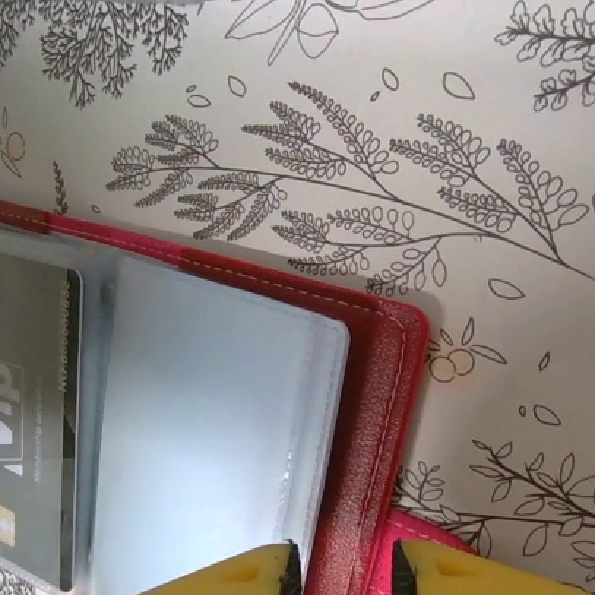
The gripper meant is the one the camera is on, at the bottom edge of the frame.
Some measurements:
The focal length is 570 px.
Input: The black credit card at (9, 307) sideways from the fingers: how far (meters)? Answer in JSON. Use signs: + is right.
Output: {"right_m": -0.084}
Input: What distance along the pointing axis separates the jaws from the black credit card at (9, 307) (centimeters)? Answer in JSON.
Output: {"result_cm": 6.5}
